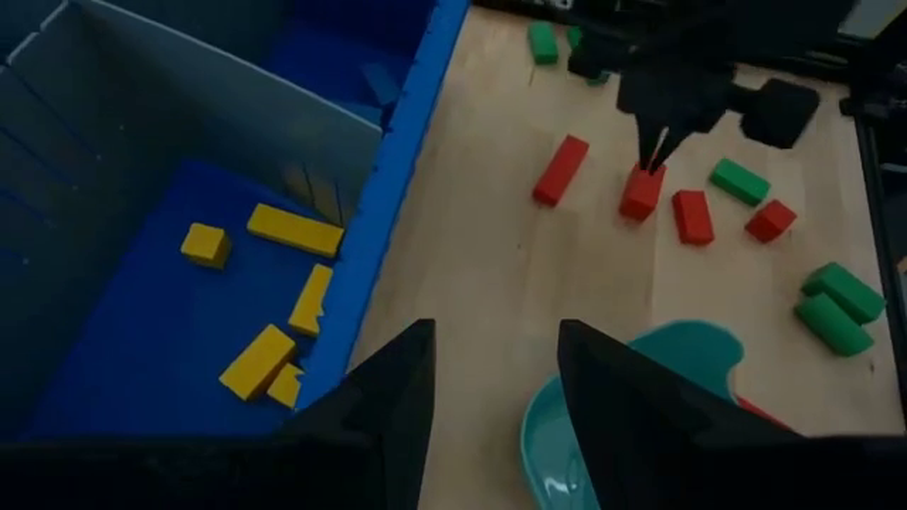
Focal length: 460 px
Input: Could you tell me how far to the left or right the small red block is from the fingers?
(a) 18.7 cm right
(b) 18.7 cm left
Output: (a) 18.7 cm right
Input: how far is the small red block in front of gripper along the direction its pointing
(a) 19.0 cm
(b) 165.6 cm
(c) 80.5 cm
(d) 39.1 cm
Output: (d) 39.1 cm
